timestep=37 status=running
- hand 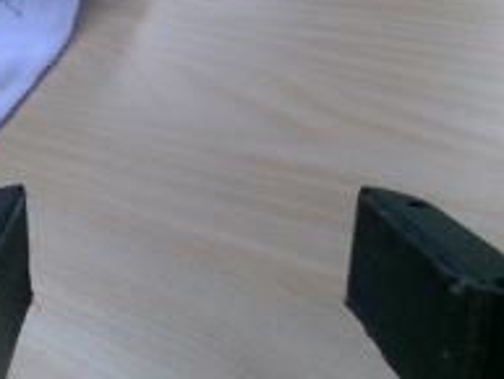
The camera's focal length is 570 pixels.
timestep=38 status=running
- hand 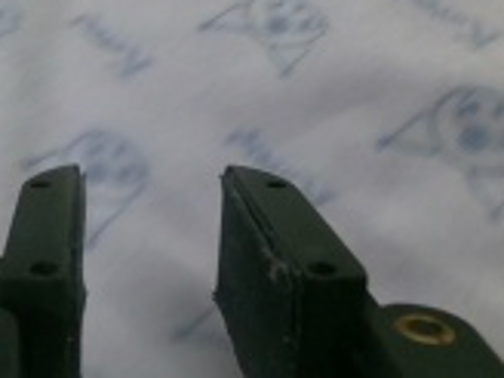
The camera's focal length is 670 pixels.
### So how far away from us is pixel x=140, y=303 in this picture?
12.9 centimeters

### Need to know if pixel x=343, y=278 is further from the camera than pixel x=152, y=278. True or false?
false

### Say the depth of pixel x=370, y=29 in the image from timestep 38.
16.6 centimeters

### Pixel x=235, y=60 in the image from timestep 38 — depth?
16.1 centimeters

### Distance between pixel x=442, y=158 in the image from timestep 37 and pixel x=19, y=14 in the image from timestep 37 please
18.6 centimeters

